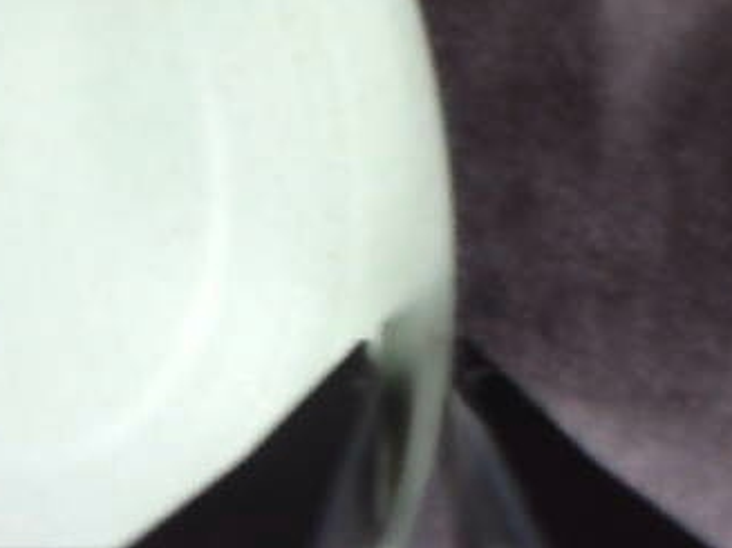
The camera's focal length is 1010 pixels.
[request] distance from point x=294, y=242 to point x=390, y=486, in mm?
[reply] 34mm.
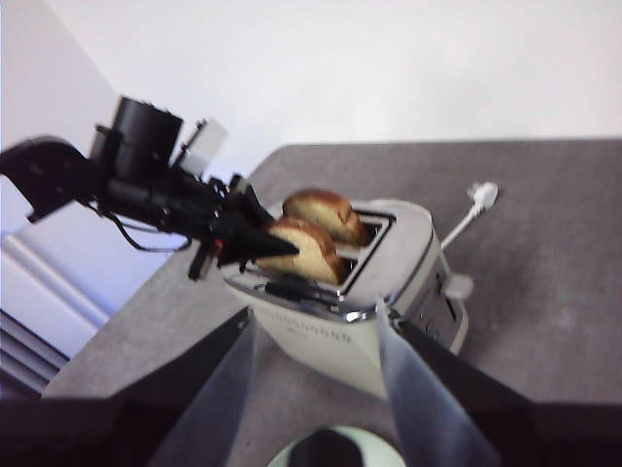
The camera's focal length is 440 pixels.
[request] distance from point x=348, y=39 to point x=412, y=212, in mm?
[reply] 500mm.
